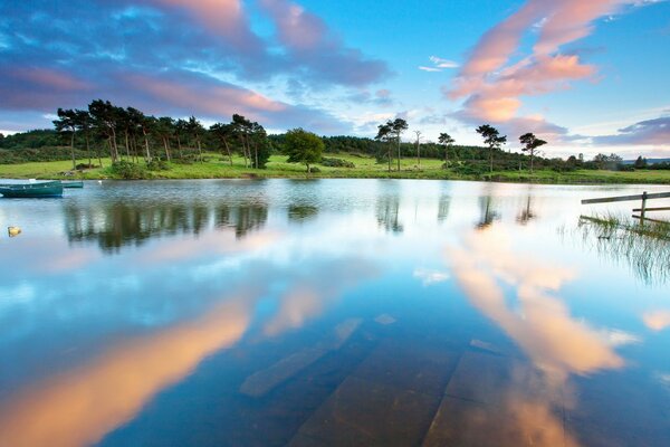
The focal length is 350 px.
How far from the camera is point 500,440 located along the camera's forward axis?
13.2ft

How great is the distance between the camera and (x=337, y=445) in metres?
3.92

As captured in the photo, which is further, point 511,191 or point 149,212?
point 511,191

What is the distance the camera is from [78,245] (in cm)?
1402

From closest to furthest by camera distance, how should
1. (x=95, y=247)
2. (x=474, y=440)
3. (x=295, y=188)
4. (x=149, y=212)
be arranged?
(x=474, y=440) → (x=95, y=247) → (x=149, y=212) → (x=295, y=188)

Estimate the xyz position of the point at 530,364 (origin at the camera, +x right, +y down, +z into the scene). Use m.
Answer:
(3.24, 2.33, 5.80)

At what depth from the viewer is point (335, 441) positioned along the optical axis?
13.0 feet

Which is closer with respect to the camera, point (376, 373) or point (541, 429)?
point (541, 429)

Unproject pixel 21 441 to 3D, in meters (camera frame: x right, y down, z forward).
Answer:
(-3.66, 2.55, 4.10)

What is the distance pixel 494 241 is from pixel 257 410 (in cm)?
1433

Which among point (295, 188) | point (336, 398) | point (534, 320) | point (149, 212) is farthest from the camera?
point (295, 188)

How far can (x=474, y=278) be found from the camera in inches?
413

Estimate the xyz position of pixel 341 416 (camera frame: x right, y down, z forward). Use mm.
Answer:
(77, 2404, 4383)

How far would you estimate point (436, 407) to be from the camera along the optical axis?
4.56 m

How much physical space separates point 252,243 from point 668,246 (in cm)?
1642

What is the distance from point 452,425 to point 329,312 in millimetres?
3988

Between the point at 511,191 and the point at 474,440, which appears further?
the point at 511,191

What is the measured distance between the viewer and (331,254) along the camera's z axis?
1327cm

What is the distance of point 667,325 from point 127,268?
14.1 meters

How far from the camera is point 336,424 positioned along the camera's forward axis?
4250 mm

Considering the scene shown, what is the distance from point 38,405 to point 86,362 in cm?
108

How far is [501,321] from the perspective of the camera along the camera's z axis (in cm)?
756

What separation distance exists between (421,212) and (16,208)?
28631 millimetres
